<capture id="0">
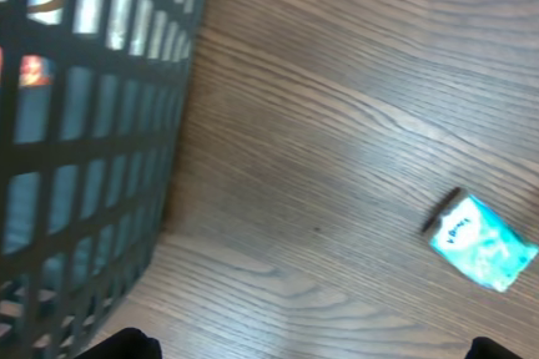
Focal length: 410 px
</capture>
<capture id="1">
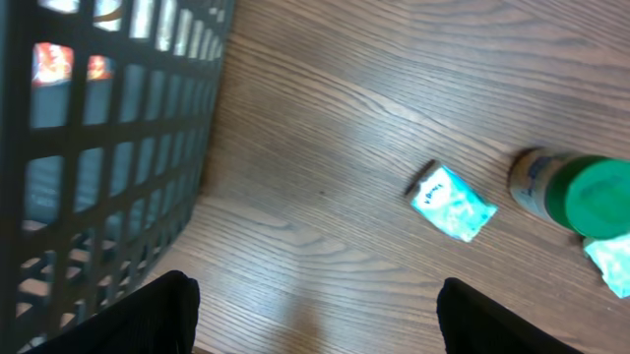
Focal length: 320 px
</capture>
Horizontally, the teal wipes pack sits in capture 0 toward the right.
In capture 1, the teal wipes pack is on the right.
